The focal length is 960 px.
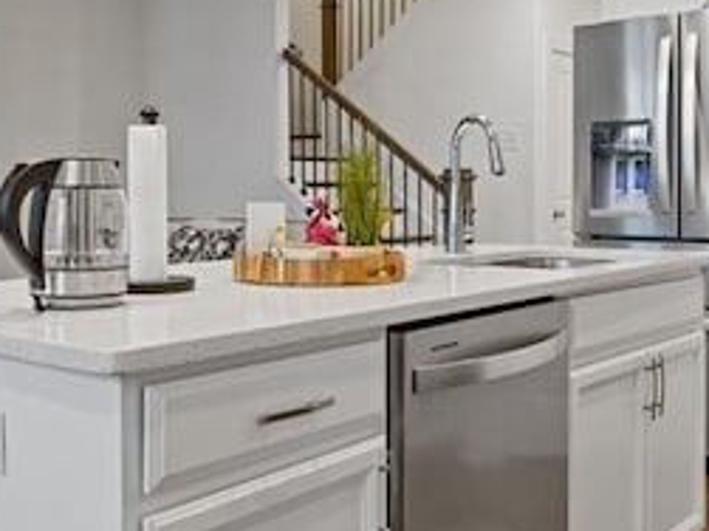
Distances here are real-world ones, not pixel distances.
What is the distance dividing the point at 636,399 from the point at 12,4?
205 inches

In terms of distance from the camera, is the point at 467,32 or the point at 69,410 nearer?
the point at 69,410

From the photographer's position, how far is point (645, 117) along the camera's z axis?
4002 millimetres

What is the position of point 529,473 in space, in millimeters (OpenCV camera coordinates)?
(348, 411, 1967)

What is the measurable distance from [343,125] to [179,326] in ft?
18.1

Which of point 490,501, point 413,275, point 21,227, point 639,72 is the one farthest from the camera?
point 639,72

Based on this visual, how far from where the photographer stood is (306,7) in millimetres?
7702

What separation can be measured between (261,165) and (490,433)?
4.66 metres

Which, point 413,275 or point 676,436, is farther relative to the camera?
point 676,436

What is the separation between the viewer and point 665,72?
3921mm

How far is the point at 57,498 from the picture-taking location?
129 centimetres

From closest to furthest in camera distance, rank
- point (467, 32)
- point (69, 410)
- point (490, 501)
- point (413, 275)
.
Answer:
point (69, 410), point (490, 501), point (413, 275), point (467, 32)

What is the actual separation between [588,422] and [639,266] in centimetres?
45

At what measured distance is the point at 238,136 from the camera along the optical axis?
21.0 ft

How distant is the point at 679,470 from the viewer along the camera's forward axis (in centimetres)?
269

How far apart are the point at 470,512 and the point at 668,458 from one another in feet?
3.37

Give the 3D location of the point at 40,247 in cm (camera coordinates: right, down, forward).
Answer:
(-51, -3, 154)

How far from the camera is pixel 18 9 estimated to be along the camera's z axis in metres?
6.21

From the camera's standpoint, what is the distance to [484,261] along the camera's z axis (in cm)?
270

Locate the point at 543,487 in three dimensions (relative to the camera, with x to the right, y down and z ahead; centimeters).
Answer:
(39, 45, 202)

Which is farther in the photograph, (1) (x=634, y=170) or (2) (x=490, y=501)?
(1) (x=634, y=170)

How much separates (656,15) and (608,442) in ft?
7.94

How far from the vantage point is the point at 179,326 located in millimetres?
1358
